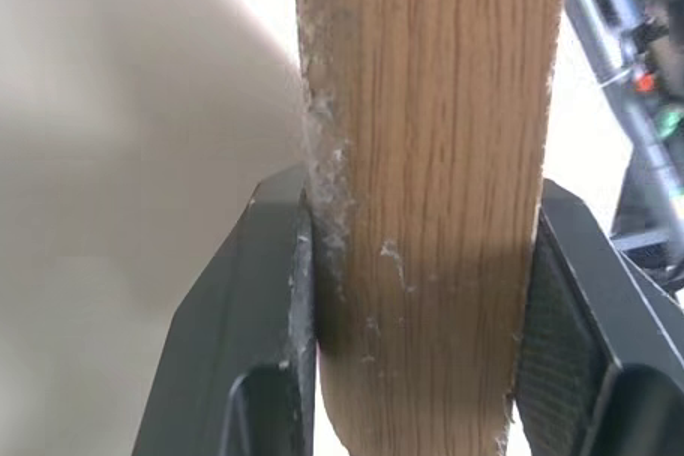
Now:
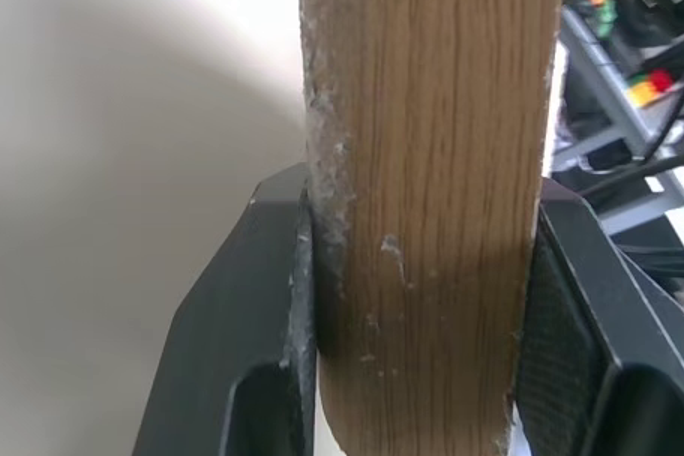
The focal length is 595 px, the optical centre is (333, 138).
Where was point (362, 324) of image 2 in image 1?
on the gripper
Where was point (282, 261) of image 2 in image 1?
on the gripper
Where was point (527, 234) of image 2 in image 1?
on the gripper
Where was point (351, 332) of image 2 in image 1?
on the gripper
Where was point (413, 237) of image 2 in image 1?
moved
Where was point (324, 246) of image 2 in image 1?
on the gripper
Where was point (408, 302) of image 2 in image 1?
moved
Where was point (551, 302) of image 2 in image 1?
on the gripper
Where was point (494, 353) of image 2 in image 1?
on the gripper
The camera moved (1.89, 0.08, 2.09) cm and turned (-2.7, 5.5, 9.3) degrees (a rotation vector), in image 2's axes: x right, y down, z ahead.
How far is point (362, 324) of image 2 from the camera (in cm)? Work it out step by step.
Match in image 1: it moves with the camera, so can't triangulate
Depth by eye ~ 7.1 cm
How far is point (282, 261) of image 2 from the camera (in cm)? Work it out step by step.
Match in image 1: it moves with the camera, so can't triangulate
Depth by eye ~ 6.3 cm
